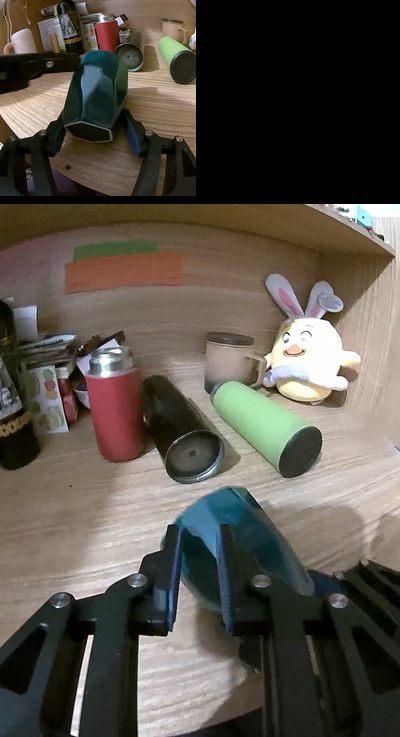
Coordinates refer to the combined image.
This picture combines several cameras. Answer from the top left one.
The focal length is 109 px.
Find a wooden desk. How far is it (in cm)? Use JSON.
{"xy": [176, 108], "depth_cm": 11.9}
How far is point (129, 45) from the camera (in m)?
0.201
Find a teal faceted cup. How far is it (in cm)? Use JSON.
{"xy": [97, 94], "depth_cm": 8.7}
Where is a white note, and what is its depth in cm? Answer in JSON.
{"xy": [45, 33], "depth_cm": 41.3}
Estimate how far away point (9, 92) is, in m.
0.238
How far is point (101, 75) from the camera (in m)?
0.094
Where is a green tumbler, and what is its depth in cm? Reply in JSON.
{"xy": [178, 59], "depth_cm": 13.8}
